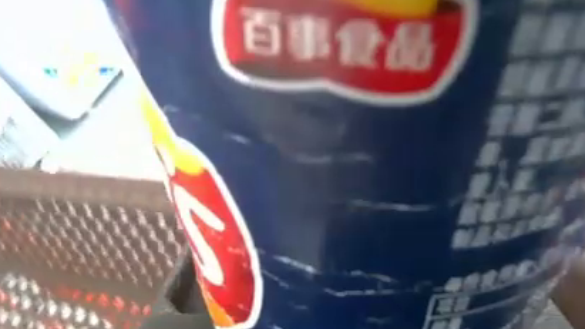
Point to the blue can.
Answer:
(386, 181)

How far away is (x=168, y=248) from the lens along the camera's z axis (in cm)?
22.1

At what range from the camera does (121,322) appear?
255 mm

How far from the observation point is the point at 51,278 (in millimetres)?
282

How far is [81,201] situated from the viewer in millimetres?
220

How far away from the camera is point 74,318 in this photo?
26.4cm

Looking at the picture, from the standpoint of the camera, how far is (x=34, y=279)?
0.286 m
